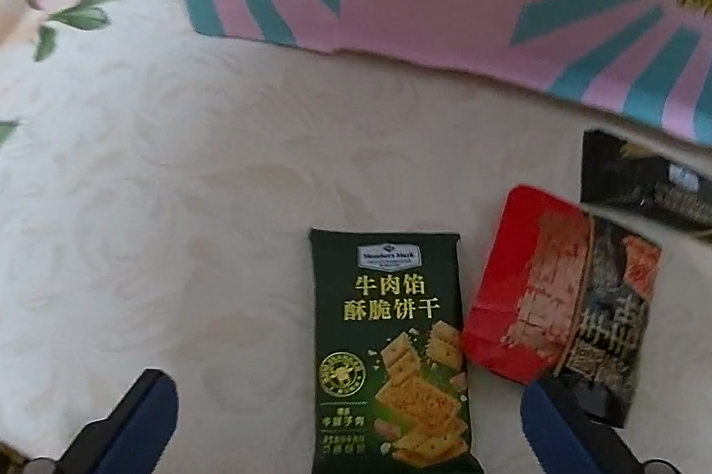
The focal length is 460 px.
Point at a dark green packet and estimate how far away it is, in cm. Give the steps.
Position in the image: (390, 379)
Opposite edges: (315, 371), (465, 371)
Size in the image = 465 - 315 = 150 px
Real size ≈ 4.5 cm
Depth = focal length × real size / size in the image = 460 × 4.5 / 150 = 13.8 cm
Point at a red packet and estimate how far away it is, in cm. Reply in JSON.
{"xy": [565, 295], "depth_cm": 13.8}
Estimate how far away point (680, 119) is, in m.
0.177
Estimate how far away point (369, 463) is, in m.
0.122
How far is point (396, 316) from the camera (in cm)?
14.2
